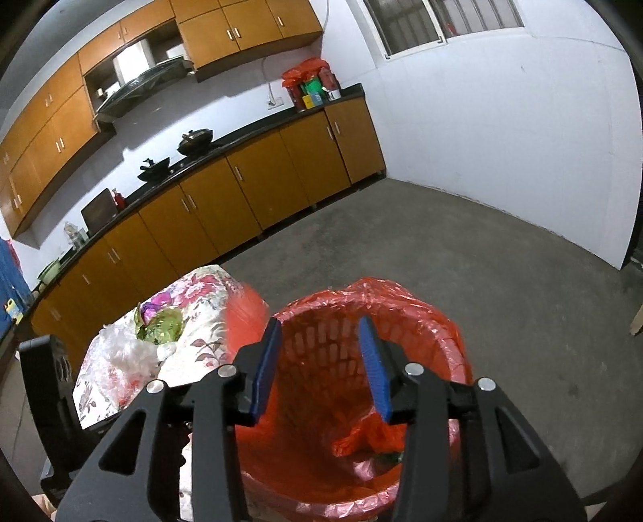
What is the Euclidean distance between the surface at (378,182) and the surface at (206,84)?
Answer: Approximately 5.9 feet.
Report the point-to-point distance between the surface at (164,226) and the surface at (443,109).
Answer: The distance is about 6.4 feet.
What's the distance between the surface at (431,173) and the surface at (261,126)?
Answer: Just about 4.9 feet.
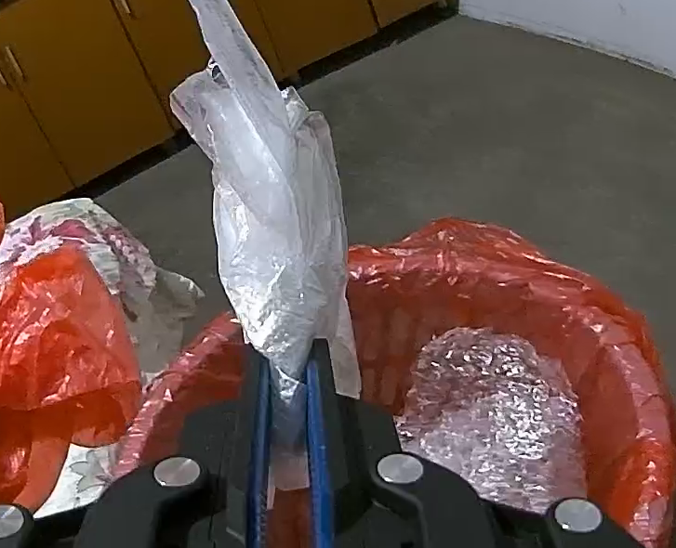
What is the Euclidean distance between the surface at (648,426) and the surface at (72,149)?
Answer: Approximately 5.8 feet.
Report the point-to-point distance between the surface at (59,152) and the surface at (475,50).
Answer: The distance is about 4.5 feet.
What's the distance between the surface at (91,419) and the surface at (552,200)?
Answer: Just about 3.6 feet.
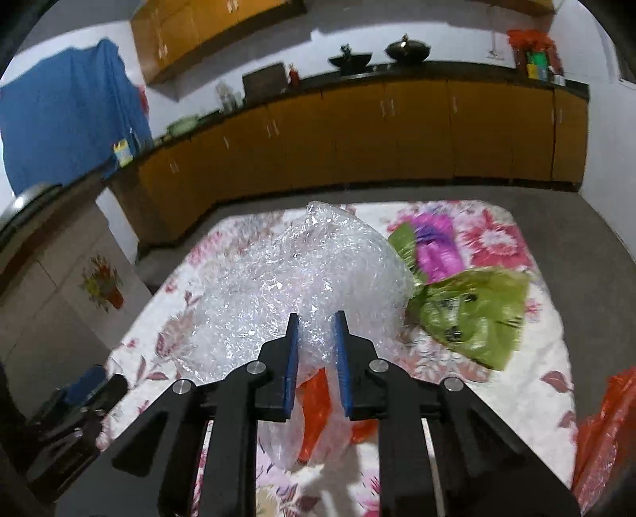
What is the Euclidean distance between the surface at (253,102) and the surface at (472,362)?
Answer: Approximately 5.7 feet.
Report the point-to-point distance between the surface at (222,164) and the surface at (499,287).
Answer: The distance is about 6.4 feet.
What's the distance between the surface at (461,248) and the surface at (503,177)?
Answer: Just about 4.9 feet.
